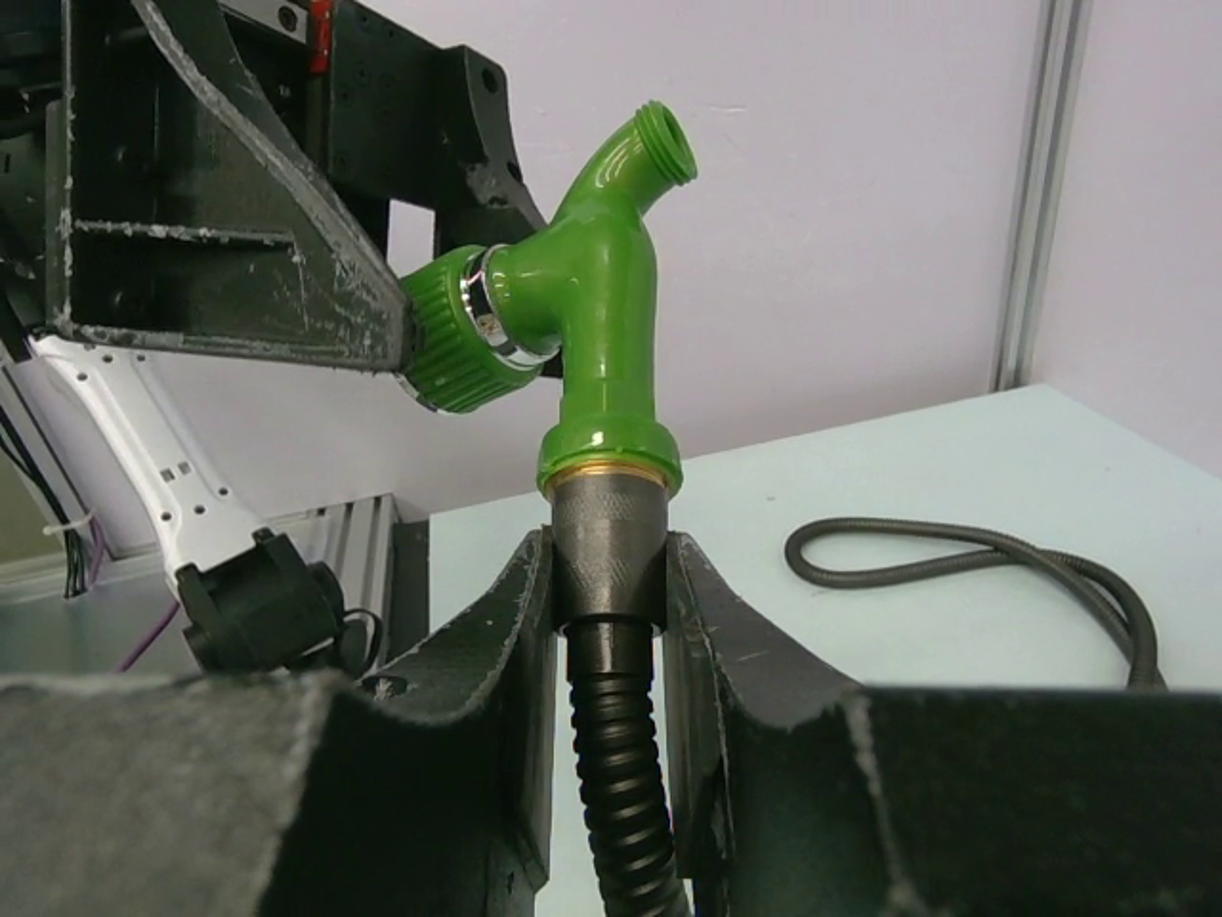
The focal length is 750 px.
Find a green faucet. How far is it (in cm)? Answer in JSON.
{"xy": [575, 287], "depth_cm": 16.0}
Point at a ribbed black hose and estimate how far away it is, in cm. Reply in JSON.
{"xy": [1093, 583], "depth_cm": 55.4}
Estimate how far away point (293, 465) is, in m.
0.766
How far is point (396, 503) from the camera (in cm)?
80.8
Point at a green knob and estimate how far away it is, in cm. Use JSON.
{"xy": [468, 363], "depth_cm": 17.7}
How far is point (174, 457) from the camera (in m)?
0.460
